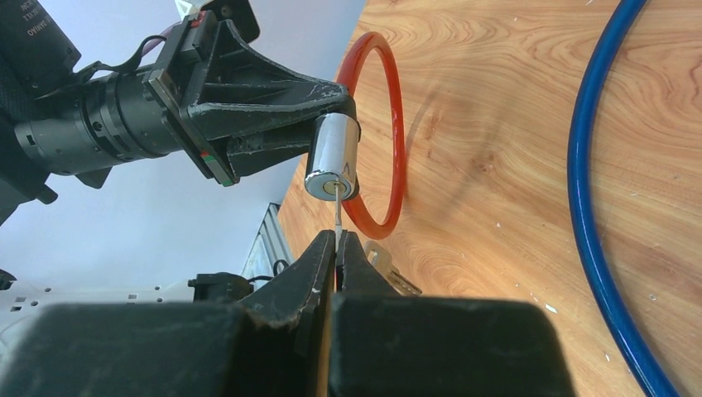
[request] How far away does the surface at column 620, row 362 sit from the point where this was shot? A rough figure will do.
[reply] 19 cm
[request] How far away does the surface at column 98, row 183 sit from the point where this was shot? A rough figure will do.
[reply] 26 cm
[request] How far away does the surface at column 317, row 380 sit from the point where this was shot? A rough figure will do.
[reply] 8 cm
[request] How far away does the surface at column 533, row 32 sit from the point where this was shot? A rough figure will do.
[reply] 29 cm
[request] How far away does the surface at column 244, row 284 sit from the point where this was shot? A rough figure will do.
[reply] 46 cm
